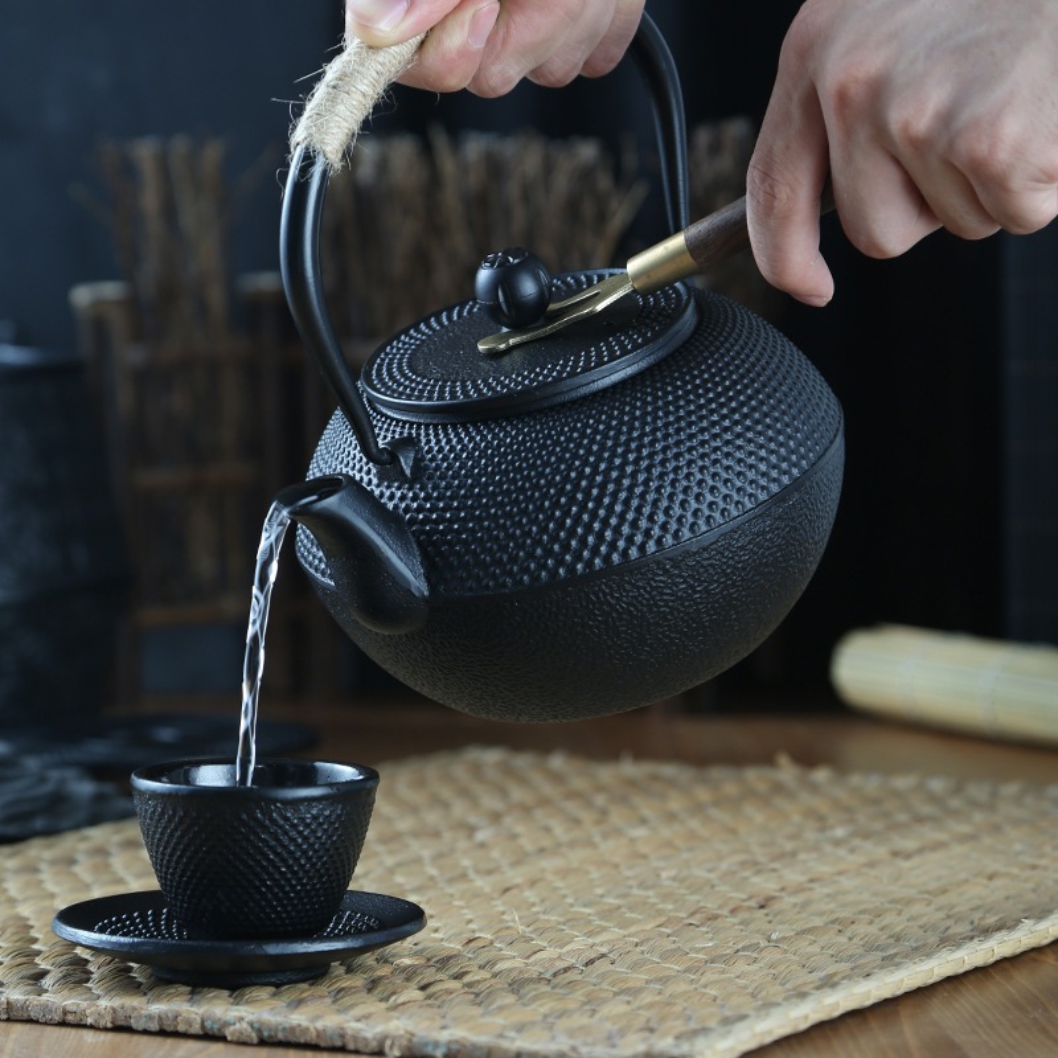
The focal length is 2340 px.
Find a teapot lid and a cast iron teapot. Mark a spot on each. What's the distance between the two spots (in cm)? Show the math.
Teapot lid: pixel (527, 369), depth ≈ 70.1 cm
Cast iron teapot: pixel (564, 479), depth ≈ 68.1 cm
Offset in the image plane ≈ 3.5 cm
Depth offset = 70.1 - 68.1 = 2.0 cm
Straight-line distance = √(offset in the image plane² + depth offset²) = √(3.5² + 2.0²) = 4.0 cm
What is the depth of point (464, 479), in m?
0.689
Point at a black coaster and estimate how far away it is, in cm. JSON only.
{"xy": [232, 959], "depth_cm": 68.4}
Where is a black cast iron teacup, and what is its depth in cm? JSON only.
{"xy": [254, 841], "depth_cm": 67.9}
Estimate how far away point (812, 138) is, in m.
0.679
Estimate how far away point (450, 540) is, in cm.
68.4
